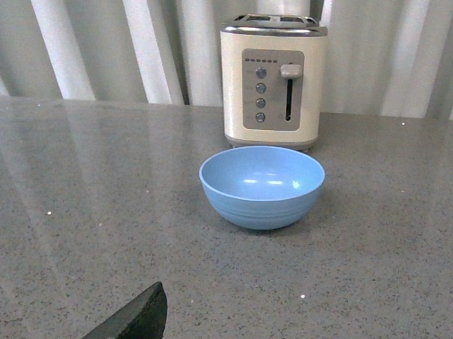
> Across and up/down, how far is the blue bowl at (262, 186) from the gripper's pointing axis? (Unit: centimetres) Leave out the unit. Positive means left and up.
2.9, -11.9
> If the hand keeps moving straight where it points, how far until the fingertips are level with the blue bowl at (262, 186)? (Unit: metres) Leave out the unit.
0.336
